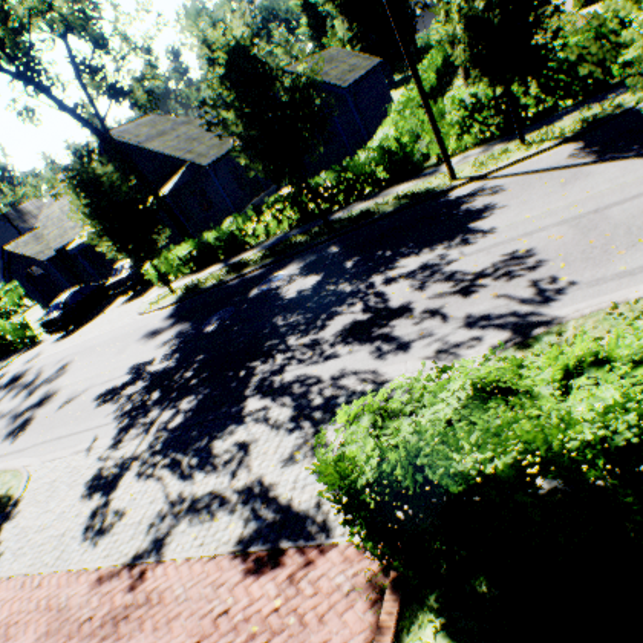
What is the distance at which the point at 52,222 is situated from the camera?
4046 cm

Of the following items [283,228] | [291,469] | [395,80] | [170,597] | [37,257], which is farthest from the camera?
[395,80]

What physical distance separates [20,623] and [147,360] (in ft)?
30.8

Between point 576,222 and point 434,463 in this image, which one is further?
point 576,222

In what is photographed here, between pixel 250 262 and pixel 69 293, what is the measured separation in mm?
13342

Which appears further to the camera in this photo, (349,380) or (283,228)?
(283,228)

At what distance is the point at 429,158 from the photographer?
60.4 ft

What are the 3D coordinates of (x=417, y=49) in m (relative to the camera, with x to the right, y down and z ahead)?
(10.67, -29.37, 56.04)

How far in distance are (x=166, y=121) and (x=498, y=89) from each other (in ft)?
91.3

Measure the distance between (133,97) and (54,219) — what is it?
19801 millimetres

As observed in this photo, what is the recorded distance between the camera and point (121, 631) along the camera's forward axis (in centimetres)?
628

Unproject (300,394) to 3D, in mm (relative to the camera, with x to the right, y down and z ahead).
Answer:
(-377, 1423, 9356)

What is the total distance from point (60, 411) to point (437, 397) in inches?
608

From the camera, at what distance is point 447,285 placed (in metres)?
10.1

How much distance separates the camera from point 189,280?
76.1 ft

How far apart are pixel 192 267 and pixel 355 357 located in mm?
16680

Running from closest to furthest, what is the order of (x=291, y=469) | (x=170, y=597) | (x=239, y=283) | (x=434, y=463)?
1. (x=434, y=463)
2. (x=170, y=597)
3. (x=291, y=469)
4. (x=239, y=283)

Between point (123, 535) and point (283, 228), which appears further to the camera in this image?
point (283, 228)

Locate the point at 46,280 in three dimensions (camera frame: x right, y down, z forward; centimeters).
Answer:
(-2095, -288, 3995)

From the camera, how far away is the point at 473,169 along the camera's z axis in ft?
51.8

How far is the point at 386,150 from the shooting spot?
63.3 ft

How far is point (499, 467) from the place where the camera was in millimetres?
3614

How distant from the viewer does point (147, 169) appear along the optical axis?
3365cm
